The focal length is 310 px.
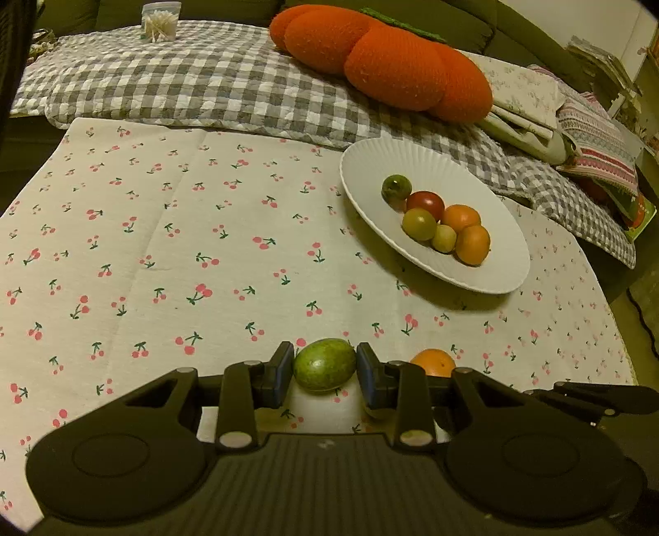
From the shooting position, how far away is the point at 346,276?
0.745 feet

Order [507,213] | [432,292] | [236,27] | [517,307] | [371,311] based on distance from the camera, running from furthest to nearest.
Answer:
[236,27], [507,213], [517,307], [432,292], [371,311]

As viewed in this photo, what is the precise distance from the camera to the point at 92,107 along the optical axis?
25.0 cm

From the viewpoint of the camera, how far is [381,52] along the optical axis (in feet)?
0.91

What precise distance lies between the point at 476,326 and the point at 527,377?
0.07 metres

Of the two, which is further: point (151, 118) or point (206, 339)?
point (151, 118)

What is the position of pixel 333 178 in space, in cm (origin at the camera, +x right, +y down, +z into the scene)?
(0.7, -9.8, 29.7)

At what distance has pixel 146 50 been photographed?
283 mm

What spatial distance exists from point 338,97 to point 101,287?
1.072 ft

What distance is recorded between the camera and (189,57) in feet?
0.94

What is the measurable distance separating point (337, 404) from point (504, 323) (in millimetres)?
181

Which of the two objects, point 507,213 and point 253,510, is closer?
point 253,510

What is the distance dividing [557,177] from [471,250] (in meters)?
0.46

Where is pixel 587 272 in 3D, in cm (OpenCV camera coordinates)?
(42.6, -0.7, 36.4)

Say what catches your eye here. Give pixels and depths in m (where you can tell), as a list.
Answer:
- orange pumpkin cushion [382, 62]: 0.282 m
- green oval fruit [325, 364]: 0.146 m
- white plate [370, 164]: 0.294 m
- small jar [161, 20]
- grey checked blanket [205, 83]: 0.285 m
- cherry-print cloth [164, 247]: 0.203 m

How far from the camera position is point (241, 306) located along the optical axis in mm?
194

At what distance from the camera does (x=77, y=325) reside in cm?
14.7

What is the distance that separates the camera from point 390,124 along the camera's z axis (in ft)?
1.15
